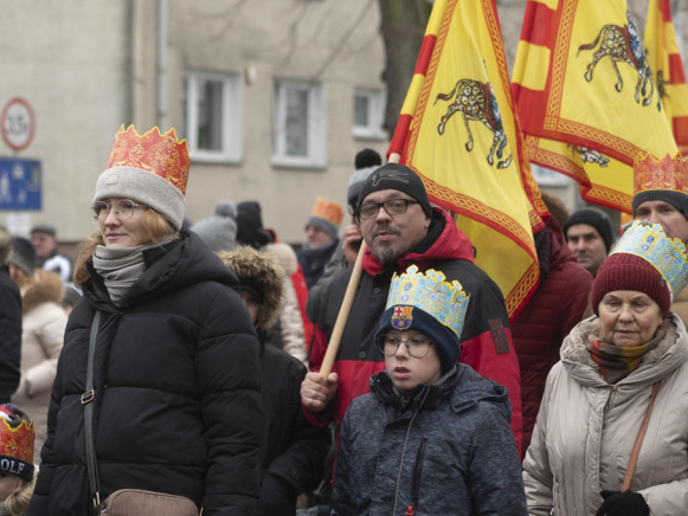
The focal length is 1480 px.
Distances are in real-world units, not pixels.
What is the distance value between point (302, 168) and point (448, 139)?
1968cm

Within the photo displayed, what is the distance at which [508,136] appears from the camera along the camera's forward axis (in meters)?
6.52

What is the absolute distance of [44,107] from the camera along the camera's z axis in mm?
23600

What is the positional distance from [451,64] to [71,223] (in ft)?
57.7

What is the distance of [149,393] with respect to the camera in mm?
4469

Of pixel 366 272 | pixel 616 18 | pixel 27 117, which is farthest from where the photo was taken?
pixel 27 117

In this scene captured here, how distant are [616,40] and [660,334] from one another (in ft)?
10.5

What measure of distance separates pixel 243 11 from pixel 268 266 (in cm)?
1945

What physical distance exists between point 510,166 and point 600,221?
62.3 inches

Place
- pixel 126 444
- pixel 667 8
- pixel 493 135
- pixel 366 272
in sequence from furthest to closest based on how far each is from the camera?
1. pixel 667 8
2. pixel 493 135
3. pixel 366 272
4. pixel 126 444

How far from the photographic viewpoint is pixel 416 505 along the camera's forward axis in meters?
4.38

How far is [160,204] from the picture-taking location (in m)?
4.73

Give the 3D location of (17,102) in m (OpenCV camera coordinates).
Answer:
(-3.38, -1.61, 15.41)

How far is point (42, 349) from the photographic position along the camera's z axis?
8.47 m

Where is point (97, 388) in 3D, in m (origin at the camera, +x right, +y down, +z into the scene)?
(-0.75, 0.40, 4.50)

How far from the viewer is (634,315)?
4.76 m

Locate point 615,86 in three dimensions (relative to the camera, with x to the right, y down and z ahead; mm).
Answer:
(1372, -865, 7483)

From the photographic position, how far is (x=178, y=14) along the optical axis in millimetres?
23905

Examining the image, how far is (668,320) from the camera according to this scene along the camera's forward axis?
16.1ft

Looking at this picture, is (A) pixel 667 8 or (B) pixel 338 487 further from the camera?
(A) pixel 667 8

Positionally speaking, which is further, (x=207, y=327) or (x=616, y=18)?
(x=616, y=18)

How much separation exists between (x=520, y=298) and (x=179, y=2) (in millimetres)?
18506

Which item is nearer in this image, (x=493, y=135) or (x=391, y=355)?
(x=391, y=355)
